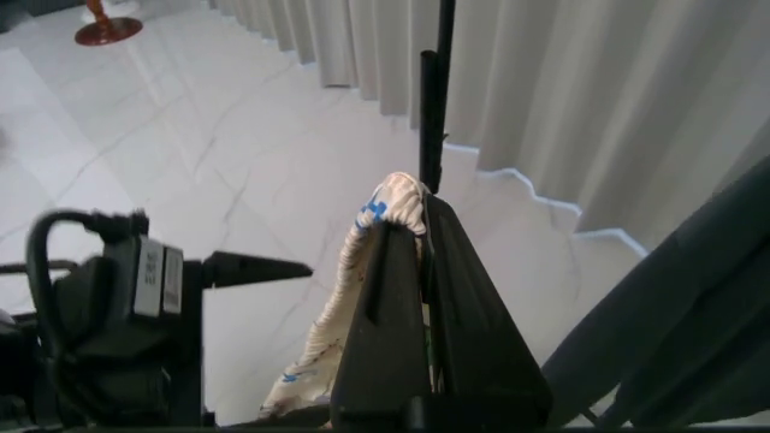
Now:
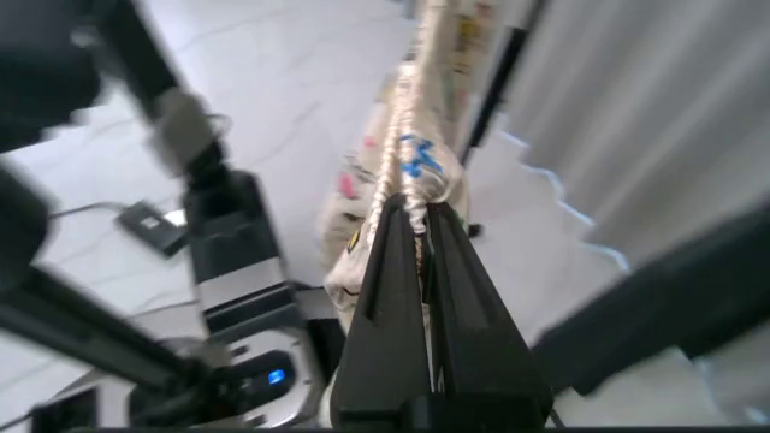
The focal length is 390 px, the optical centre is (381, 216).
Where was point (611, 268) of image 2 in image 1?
[617, 248]
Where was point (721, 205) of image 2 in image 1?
[716, 152]
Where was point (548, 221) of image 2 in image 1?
[534, 225]
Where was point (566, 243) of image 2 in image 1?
[563, 242]
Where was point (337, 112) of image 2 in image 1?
[268, 189]
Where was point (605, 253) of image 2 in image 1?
[604, 234]
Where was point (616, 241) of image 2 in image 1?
[614, 220]
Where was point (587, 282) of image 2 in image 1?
[604, 277]
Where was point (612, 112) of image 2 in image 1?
[558, 90]
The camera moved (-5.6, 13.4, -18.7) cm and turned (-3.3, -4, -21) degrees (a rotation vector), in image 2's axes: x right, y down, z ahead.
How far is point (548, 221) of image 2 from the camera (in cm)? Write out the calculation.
In image 1: (534, 225)
Lens distortion: small
Without the rotation = (534, 225) rotated by (3.3, 4, 21) degrees = (555, 264)
Disparity in y = 264 - 221 = 43 px
Pixels from centre = 264 - 216 = 48 px
Depth = (focal length * move down - pixels from centre * move ahead) / disparity = (390 * 13.4 - 48 * (-18.7)) / 43 = (5226 - (-897.6)) / 43 = 6123.6 / 43 = 142.4 cm
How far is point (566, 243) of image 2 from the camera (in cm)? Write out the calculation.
In image 1: (563, 242)
Lens distortion: small
Without the rotation = (563, 242) rotated by (3.3, 4, 21) degrees = (577, 291)
Disparity in y = 291 - 243 = 48 px
Pixels from centre = 291 - 216 = 75 px
Depth = (focal length * move down - pixels from centre * move ahead) / disparity = (390 * 13.4 - 75 * (-18.7)) / 48 = (5226 - (-1402.5)) / 48 = 6628.5 / 48 = 138.1 cm
